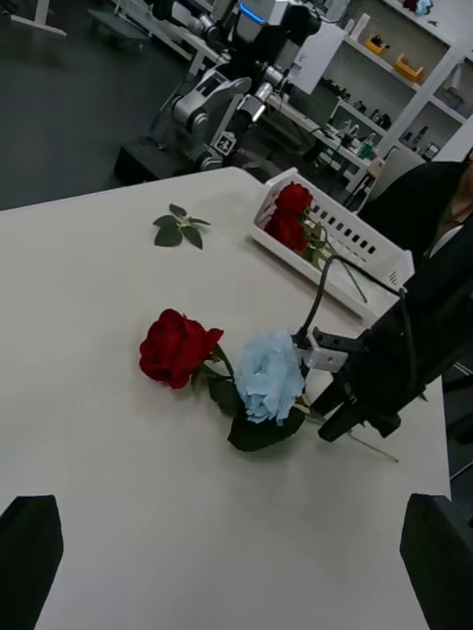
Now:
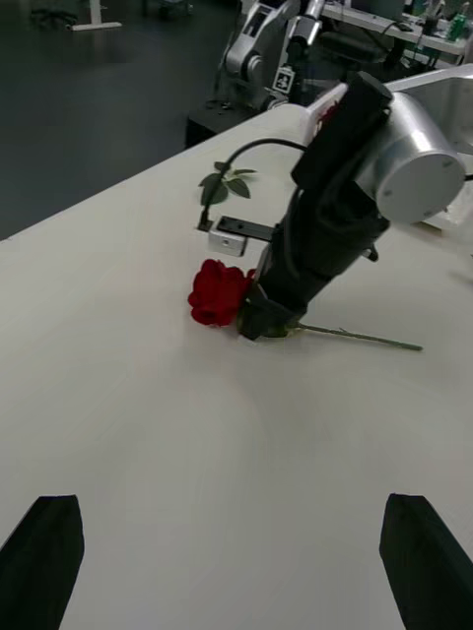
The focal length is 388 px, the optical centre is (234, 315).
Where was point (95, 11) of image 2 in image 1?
[40, 11]
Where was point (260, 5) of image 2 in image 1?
[216, 72]
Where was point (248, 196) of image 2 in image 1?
[201, 247]
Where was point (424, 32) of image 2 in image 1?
[342, 144]
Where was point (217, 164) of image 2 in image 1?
[172, 207]
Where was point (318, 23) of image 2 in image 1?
[264, 106]
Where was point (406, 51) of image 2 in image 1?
[322, 153]
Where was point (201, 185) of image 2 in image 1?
[156, 224]
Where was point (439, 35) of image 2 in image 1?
[352, 150]
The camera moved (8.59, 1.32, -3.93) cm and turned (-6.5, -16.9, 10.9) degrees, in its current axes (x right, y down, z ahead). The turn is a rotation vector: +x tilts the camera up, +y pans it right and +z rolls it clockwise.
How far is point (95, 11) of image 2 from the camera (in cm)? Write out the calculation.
Same point in image 1: (40, 11)
Lens distortion: too large to triangulate
Estimated depth: about 380.4 cm
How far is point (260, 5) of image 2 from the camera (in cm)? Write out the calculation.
Same point in image 1: (216, 72)
Lens distortion: too large to triangulate
Estimated depth: about 191.2 cm
